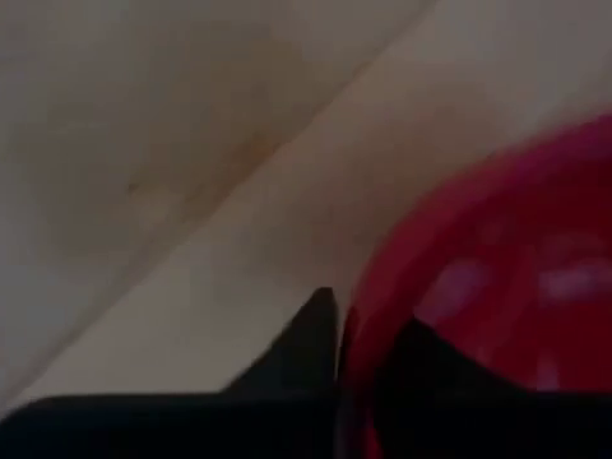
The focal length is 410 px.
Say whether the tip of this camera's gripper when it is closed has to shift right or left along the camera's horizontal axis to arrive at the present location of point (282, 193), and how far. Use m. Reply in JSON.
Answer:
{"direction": "left", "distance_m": 0.019}

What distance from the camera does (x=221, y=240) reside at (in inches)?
4.40

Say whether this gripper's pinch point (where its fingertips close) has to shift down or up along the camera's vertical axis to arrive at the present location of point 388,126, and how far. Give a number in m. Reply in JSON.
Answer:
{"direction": "up", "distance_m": 0.047}

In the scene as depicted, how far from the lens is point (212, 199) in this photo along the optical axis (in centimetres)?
10.7

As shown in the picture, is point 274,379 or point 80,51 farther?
point 80,51

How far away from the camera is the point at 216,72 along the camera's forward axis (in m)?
0.095

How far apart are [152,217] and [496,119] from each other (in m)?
0.096

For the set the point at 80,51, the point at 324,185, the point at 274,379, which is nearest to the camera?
the point at 274,379

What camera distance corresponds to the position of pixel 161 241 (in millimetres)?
109

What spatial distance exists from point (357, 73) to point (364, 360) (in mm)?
67

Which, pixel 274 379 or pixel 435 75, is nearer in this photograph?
pixel 274 379

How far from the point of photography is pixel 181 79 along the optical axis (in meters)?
0.094

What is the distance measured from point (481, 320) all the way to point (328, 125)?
7.3 cm

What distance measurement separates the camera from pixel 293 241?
0.116 meters

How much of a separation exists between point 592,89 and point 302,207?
0.290ft

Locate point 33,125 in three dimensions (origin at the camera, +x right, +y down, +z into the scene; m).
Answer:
(-0.060, -0.023, 0.092)

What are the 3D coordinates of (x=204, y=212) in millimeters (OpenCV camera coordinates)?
(-26, -4, 108)

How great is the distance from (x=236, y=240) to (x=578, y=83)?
0.104 metres

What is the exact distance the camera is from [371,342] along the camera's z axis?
3.11 inches

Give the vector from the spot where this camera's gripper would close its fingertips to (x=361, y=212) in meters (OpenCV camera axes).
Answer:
(0.003, -0.025, 0.007)

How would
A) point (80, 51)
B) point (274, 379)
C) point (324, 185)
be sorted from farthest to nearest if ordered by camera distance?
point (324, 185), point (80, 51), point (274, 379)

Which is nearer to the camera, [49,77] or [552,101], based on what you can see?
[49,77]

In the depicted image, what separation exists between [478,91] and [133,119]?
0.286ft

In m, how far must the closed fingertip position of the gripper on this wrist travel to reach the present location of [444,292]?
0.029

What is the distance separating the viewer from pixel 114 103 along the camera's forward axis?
0.094 m

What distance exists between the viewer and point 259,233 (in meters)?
0.113

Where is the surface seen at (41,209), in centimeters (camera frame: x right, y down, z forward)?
(-6.4, -0.5, 10.0)
